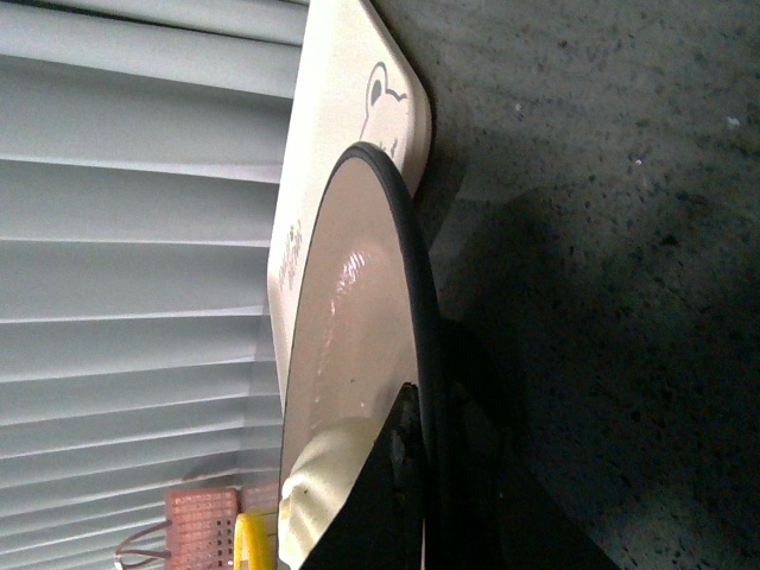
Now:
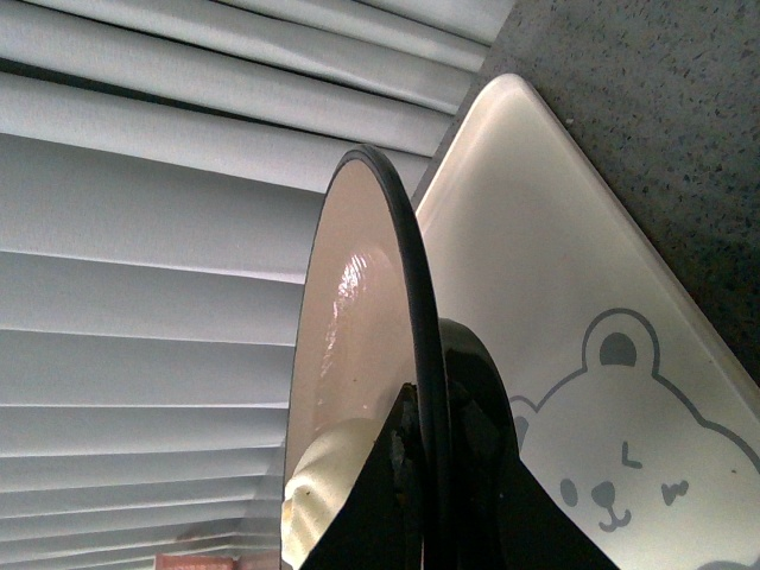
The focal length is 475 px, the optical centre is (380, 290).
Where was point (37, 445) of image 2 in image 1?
[38, 368]
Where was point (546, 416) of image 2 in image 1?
hidden
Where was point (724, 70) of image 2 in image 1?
out of view
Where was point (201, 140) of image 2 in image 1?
[129, 36]
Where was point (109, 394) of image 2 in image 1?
[94, 304]
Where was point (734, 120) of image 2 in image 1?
out of view
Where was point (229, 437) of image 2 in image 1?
[207, 350]
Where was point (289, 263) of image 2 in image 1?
[220, 149]
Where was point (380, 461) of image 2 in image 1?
on the gripper
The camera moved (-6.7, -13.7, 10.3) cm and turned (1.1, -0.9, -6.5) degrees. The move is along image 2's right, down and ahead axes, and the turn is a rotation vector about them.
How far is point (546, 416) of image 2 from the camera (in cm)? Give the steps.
Match in image 1: hidden, so can't triangulate
Depth ≈ 20.3 cm
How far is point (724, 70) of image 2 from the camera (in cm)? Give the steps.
Match in image 1: out of view, so can't triangulate
Depth ≈ 15.1 cm
